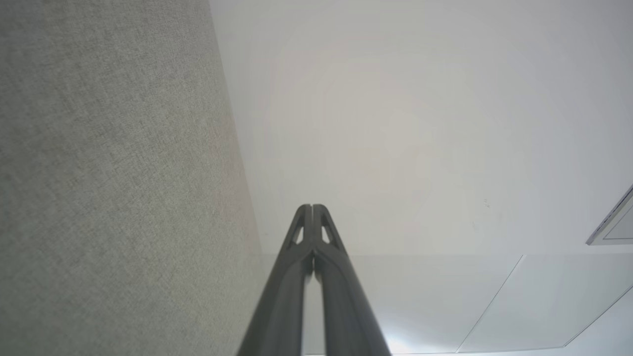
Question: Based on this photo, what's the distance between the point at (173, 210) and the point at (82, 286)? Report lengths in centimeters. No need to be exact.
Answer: 8 centimetres

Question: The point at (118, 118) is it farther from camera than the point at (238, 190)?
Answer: no

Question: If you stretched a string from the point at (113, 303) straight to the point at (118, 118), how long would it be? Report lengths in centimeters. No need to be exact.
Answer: 12 centimetres

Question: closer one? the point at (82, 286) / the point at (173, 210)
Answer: the point at (82, 286)

